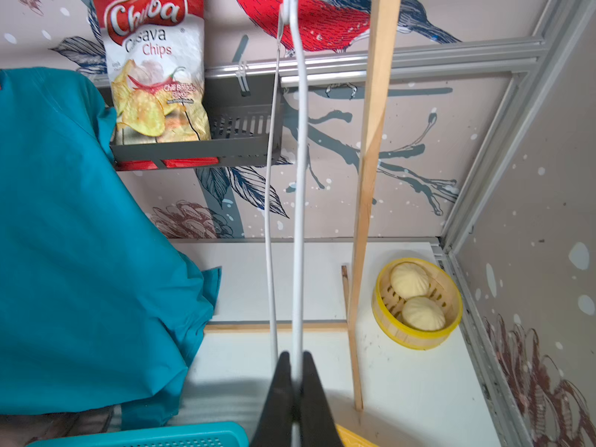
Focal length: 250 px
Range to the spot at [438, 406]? Measured from the camera, the spot at [438, 406] is 0.446 m away.
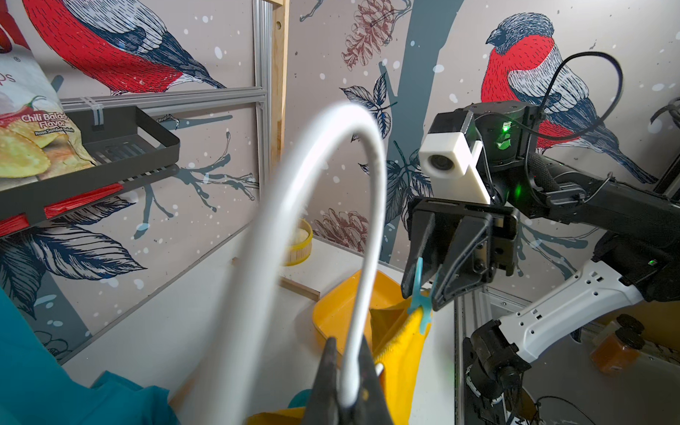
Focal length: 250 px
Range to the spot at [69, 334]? Measured from the camera, the spot at [69, 334] is 0.505 m away.
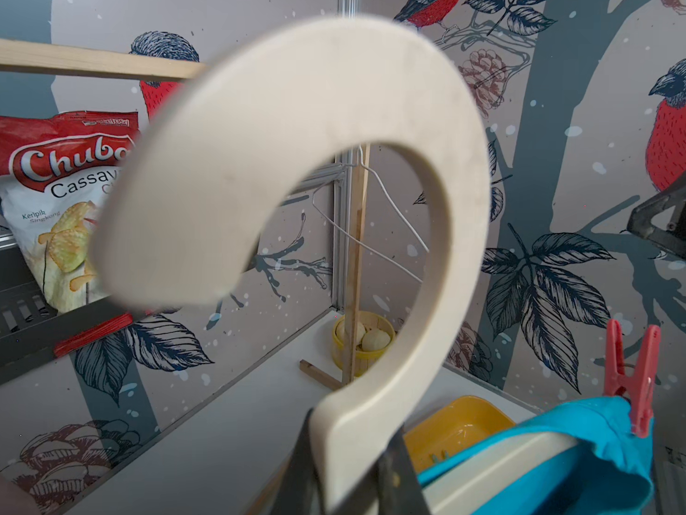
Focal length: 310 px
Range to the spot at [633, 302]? Measured from the camera, the spot at [633, 302] is 0.598 m away.
